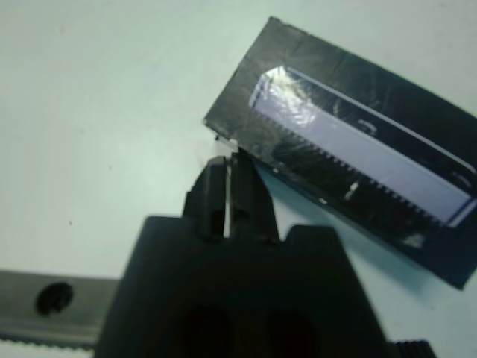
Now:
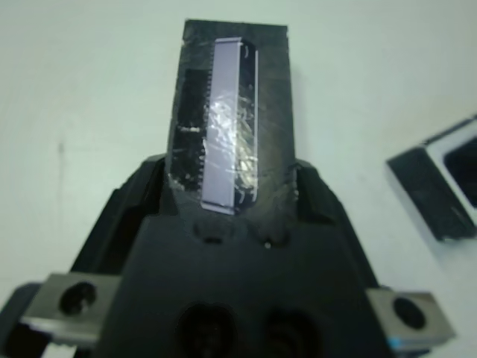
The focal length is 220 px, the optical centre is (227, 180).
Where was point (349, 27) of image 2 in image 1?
out of view
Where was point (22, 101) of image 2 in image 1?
[159, 135]
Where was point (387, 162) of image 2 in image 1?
out of view
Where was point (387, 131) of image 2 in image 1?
out of view
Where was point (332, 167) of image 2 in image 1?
out of view
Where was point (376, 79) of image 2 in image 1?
out of view
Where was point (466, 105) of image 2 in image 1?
out of view
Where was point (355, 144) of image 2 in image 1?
out of view
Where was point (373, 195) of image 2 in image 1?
out of view
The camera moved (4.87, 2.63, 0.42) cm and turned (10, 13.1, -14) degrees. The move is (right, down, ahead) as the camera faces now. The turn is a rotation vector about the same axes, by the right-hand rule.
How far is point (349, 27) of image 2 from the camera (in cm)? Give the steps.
In image 1: out of view, so can't triangulate
Depth ≈ 14.5 cm
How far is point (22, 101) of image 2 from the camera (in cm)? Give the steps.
In image 1: (159, 135)
Lens distortion: small
Without the rotation = (159, 135) rotated by (-10, -13.1, 14) degrees = (112, 149)
Parallax in x = 112 - 22 = 90 px
Pixels from centre = 112 - 227 = -115 px
Depth = (focal length · move right - pixels from centre · move ahead) / parallax = (220 · 4.87 - (-115) · 0.42) / 90 = (1071.4 - (-48.3)) / 90 = 1119.7 / 90 = 12.4 cm
